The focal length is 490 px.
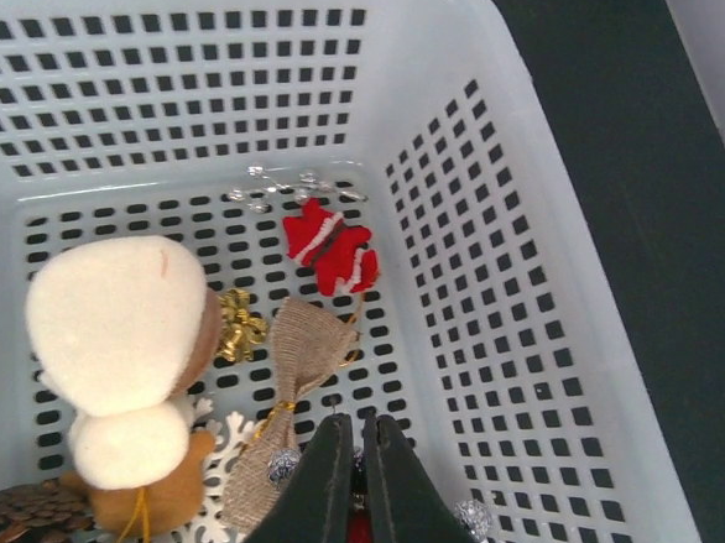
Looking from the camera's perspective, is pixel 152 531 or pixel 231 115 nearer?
pixel 152 531

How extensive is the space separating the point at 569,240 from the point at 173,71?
6.78 inches

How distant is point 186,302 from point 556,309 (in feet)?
0.485

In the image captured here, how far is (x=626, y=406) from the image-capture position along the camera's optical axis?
6.29 inches

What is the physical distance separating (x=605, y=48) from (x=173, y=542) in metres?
0.413

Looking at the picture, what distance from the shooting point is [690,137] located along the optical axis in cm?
35.7

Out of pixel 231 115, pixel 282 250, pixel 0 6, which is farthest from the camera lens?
pixel 282 250

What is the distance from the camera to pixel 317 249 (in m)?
0.244

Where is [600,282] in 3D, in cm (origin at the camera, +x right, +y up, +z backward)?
(8.2, -0.4, -17.0)

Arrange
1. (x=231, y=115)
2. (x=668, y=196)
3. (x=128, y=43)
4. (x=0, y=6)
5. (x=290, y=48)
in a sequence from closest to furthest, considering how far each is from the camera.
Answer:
(x=0, y=6) < (x=128, y=43) < (x=290, y=48) < (x=231, y=115) < (x=668, y=196)

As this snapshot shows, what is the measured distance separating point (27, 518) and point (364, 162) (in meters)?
0.219

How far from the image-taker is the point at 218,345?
0.226m

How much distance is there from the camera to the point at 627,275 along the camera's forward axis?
30.6 centimetres

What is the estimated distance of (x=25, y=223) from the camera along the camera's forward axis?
22.8 cm

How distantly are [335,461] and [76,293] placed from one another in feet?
0.562

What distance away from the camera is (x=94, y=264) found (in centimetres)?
20.2

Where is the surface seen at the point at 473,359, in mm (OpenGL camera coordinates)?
(49, -39, -218)

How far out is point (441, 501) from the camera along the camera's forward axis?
62 millimetres

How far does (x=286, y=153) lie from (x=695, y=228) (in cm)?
27.7

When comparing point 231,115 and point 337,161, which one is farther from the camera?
point 337,161

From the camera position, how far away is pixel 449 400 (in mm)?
233

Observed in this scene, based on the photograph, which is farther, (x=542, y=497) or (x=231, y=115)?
(x=231, y=115)

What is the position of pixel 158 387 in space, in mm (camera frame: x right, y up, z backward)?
(-82, -47, -192)
